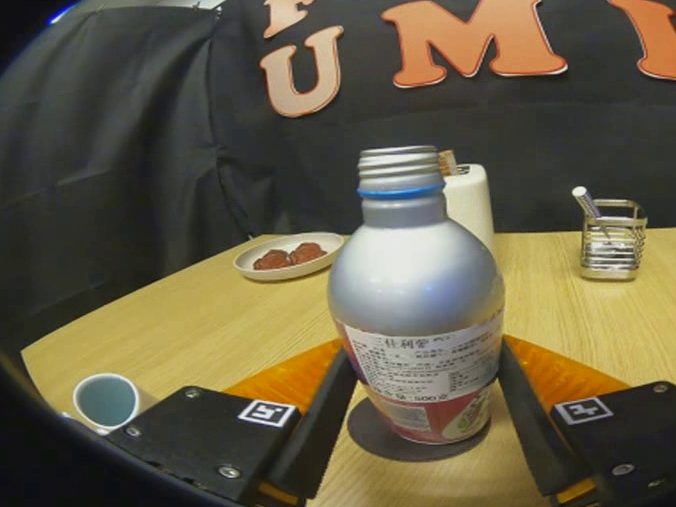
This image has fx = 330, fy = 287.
The image puts the spot at pixel (225, 401) at a depth of 9 centimetres.
Measured in 3D, the distance from the spot at pixel (386, 214) to the spot at pixel (225, 401) is 9 centimetres.
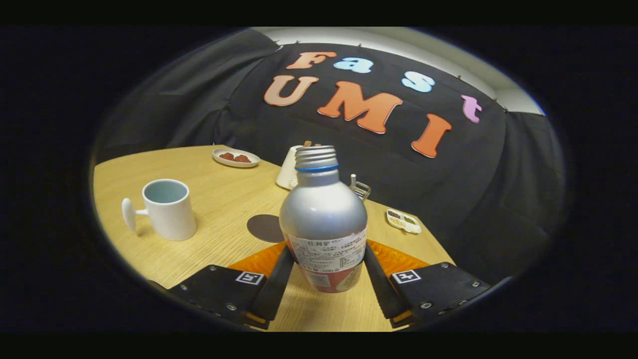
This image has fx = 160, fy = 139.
The image puts the bottle located at (322, 219) at a depth of 10 centimetres.
Measured in 3D, the distance from the bottle located at (322, 219) to the light wood-grain table located at (220, 189) is 35 centimetres.
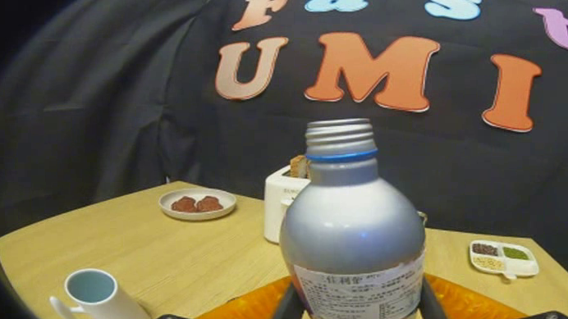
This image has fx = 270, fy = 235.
The image puts the wooden table located at (166, 257) at a depth of 44 centimetres.
Measured in 3D, the distance from the spot at pixel (135, 268) to the wooden table located at (166, 257) is 7 centimetres.
